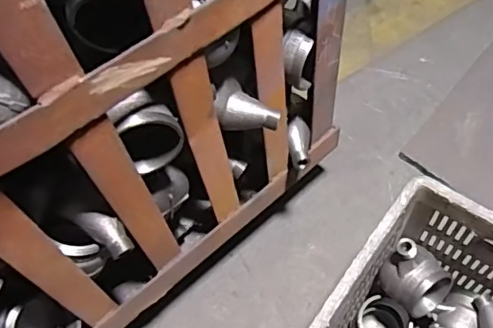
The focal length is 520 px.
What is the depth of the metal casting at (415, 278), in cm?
72.1
